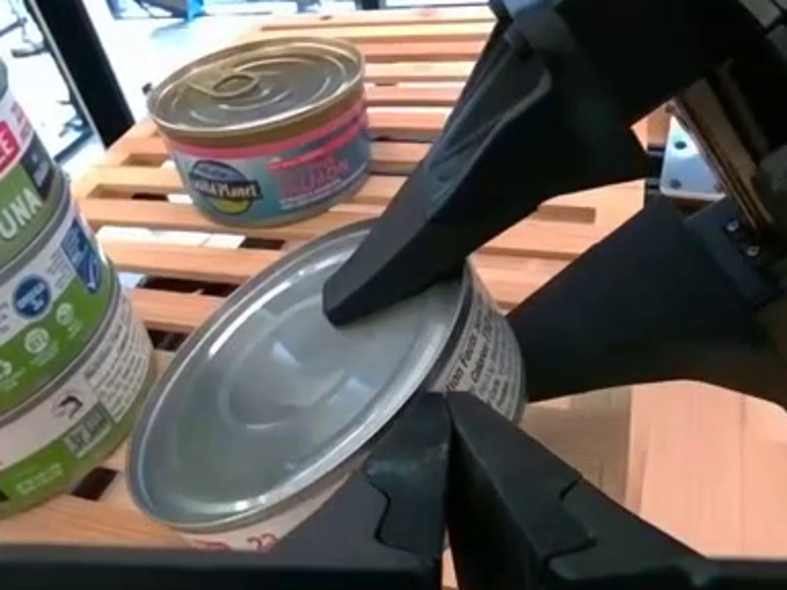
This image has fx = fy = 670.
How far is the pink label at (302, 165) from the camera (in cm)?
26.5
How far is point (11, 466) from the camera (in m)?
0.157
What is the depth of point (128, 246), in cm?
26.4
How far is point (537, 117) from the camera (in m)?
0.110
